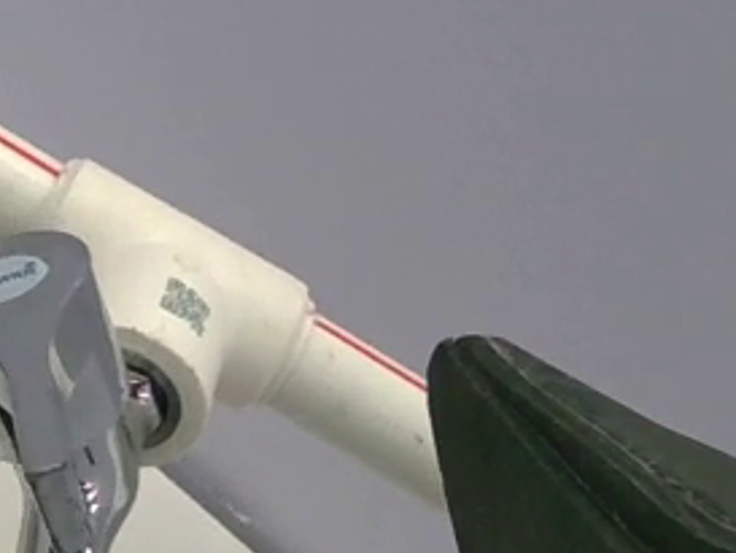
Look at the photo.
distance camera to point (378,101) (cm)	65
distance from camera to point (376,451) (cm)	28
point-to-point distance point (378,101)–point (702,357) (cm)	22
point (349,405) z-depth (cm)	27
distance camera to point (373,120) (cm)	66
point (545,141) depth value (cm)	64
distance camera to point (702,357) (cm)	66
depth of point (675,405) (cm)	68
